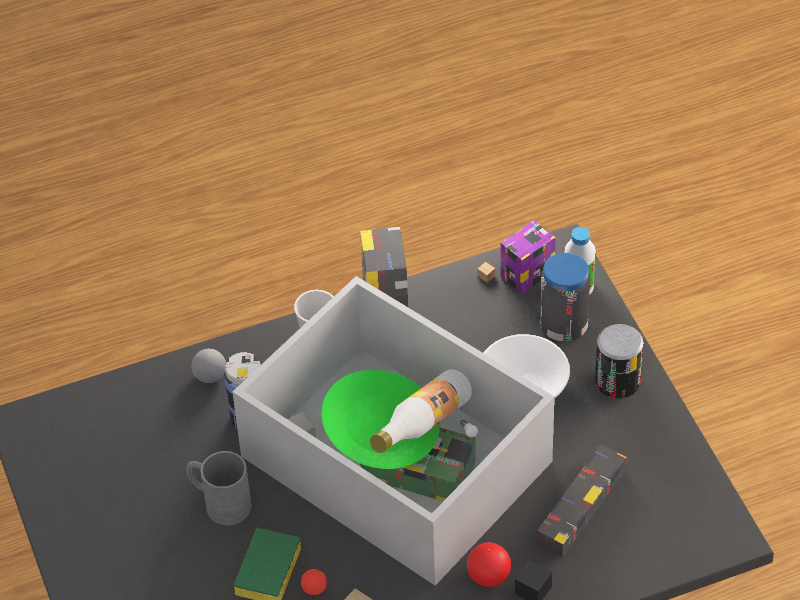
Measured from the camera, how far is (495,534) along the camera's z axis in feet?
12.138

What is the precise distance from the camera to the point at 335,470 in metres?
3.617

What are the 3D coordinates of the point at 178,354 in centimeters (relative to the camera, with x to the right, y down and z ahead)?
(-37.0, 9.1, 395.1)

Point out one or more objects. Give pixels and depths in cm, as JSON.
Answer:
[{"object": "can", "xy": [618, 361], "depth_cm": 378.5}, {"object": "ball", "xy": [313, 582], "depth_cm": 360.9}]

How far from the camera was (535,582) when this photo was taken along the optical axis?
359.1cm

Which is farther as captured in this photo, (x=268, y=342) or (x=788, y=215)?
(x=788, y=215)

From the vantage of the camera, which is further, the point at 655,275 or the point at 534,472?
the point at 655,275

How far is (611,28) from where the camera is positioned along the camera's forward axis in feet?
17.857

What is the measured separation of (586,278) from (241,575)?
745mm

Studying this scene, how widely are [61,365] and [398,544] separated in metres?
1.418

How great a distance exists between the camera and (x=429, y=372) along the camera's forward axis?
3.843m

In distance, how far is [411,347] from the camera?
12.566 feet

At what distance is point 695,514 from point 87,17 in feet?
7.812

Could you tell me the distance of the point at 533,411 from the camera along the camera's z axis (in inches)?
143.28

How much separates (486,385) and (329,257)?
4.331 ft

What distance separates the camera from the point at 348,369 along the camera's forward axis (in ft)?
12.849

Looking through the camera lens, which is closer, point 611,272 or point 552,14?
point 611,272

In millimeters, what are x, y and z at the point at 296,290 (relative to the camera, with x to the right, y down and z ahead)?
(-217, -20, 4961)
